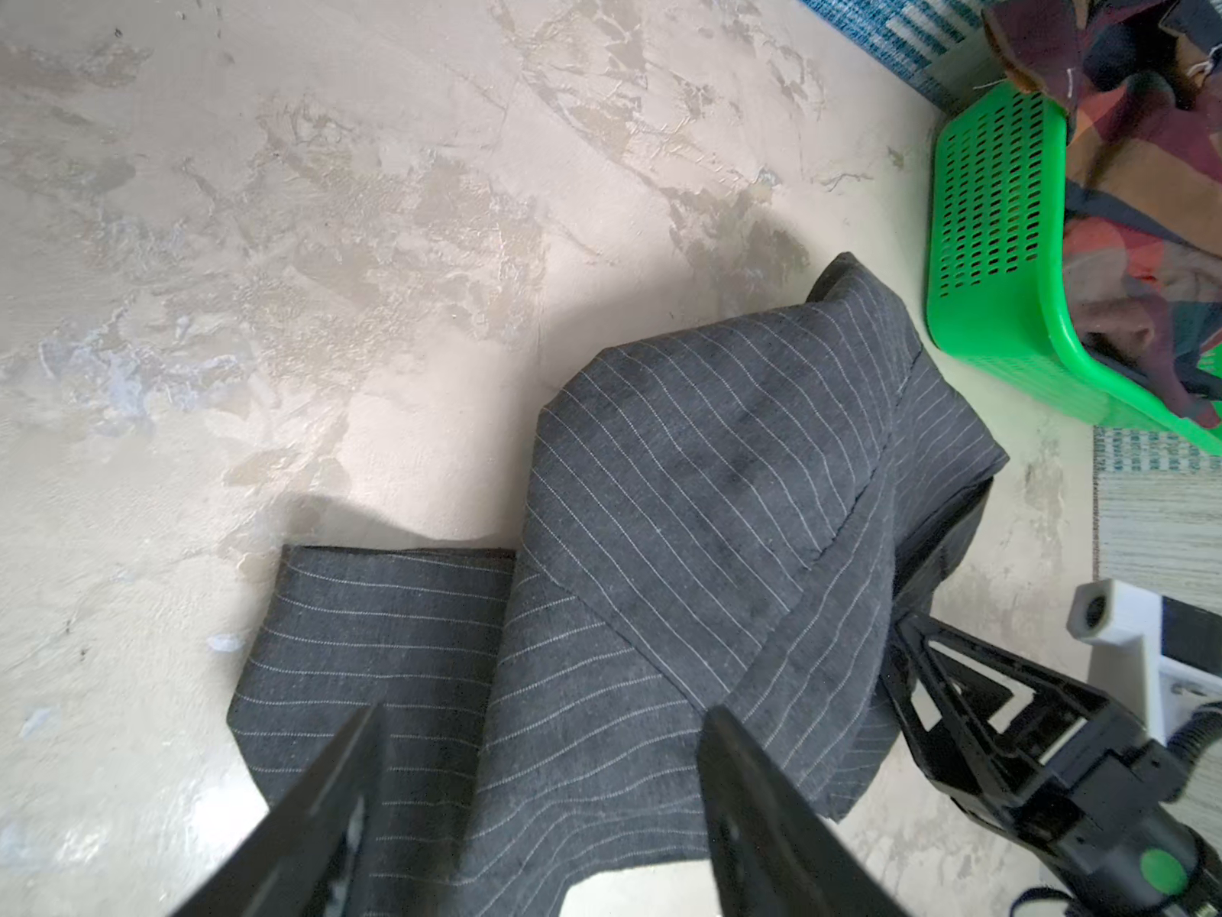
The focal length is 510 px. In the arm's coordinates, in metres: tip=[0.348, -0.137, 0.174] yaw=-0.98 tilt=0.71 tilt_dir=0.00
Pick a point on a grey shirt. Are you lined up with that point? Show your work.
Grey shirt: at (696, 509)
Where the gripper would land if lowered vertically: (393, 602)
Gap right in the image ~ 0.114 m
Gap up in the image ~ 0.038 m
Image right, in the arm's axes = (cos(yaw), sin(yaw)) = (cos(-0.98), sin(-0.98)) = (0.557, -0.830)
Image up, in the arm's axes = (-sin(yaw), cos(yaw)) = (0.830, 0.557)
Move = gap right * image right + gap up * image up = 0.114 * (0.557, -0.830) + 0.038 * (0.830, 0.557) = (0.095, -0.073) m
Goal = tip + move = (0.348, -0.137) + (0.095, -0.073) = (0.443, -0.210) m
Distance to move = sqrt(0.095**2 + (-0.073)**2) = 0.120 m
Lined up (within 0.02 m)? 0.120 >= 0.02, so no
